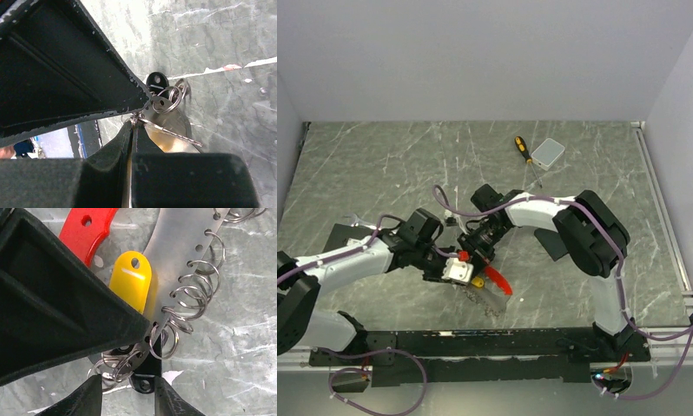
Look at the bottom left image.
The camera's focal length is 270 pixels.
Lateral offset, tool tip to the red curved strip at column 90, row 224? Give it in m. Left by 0.026 m
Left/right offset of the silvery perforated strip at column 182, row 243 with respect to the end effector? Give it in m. Right by 0.032 m
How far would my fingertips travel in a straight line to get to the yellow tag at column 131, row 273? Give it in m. 0.059 m
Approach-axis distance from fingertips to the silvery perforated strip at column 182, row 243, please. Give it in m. 0.077 m
